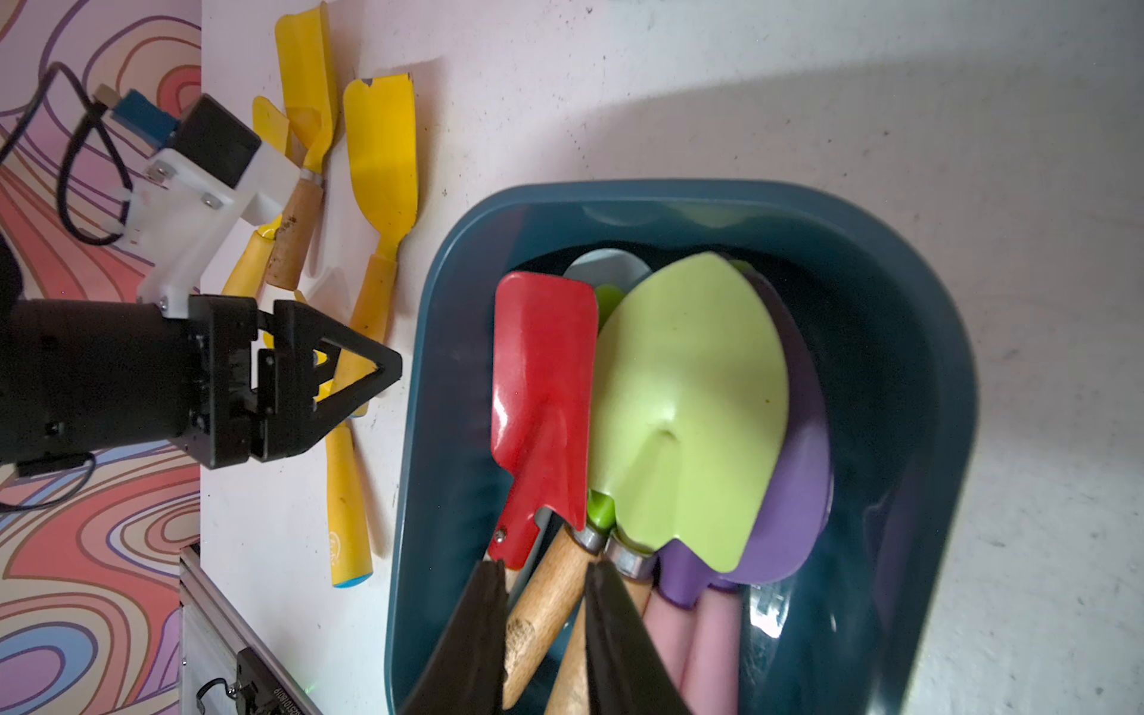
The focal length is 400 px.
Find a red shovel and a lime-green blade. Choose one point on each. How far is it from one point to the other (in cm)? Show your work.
Red shovel: pixel (546, 306), depth ≈ 15.9 cm
Lime-green blade: pixel (689, 391), depth ≈ 13.4 cm
Difference in the image plane ≈ 5.6 cm
Depth difference = 15.9 − 13.4 = 2.5 cm
Distance = √(difference in the image plane² + depth difference²) = √(5.6² + 2.5²) = 6.1 cm
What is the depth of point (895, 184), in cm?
13.2
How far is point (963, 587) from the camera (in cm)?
12.7
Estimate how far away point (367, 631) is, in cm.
31.4
